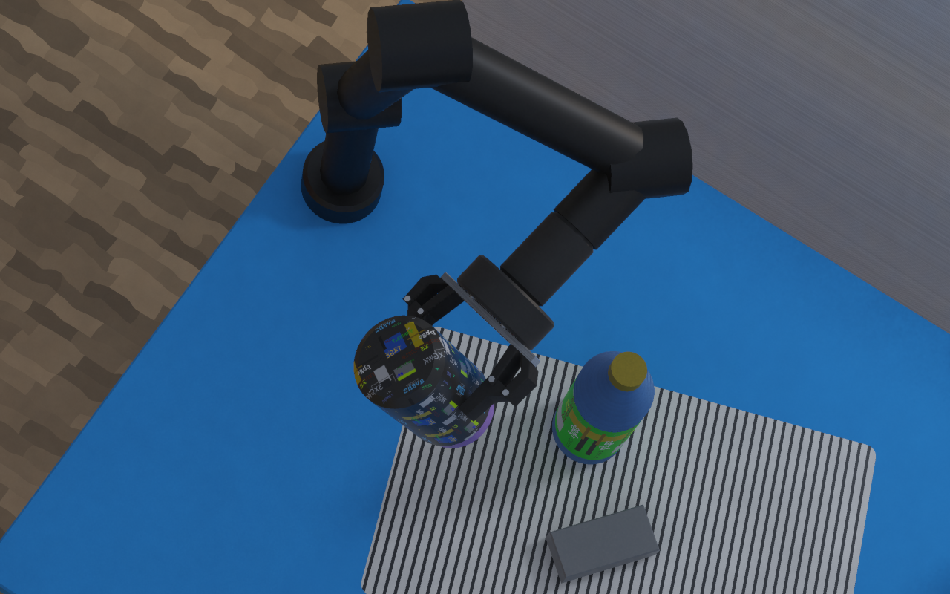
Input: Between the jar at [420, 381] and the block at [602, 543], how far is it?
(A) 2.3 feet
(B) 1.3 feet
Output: B
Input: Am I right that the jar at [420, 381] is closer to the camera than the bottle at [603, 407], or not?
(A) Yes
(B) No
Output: A
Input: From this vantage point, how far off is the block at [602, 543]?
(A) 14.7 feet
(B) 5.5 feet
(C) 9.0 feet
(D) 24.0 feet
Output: B
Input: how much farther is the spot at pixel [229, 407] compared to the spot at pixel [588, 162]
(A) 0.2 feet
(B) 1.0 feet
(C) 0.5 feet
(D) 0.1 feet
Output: B
